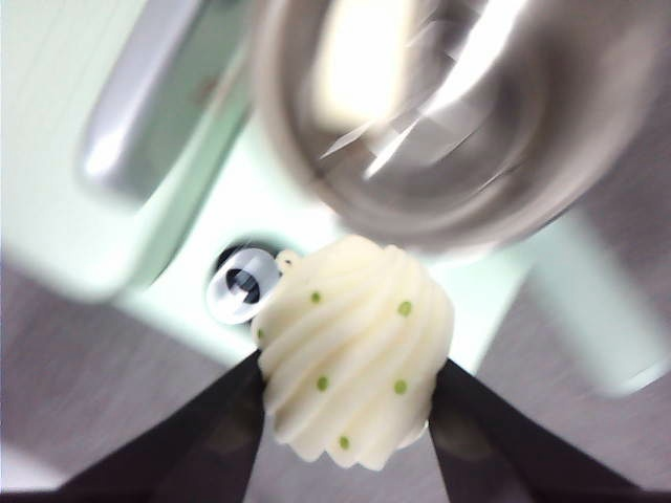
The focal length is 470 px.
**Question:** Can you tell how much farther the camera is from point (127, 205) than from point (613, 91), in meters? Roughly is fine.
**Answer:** approximately 0.05m

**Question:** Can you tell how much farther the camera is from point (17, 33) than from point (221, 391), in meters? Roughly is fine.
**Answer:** approximately 0.14m

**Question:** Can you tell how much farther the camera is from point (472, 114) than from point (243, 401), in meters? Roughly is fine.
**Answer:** approximately 0.13m

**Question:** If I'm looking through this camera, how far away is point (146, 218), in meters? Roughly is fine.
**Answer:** approximately 0.24m

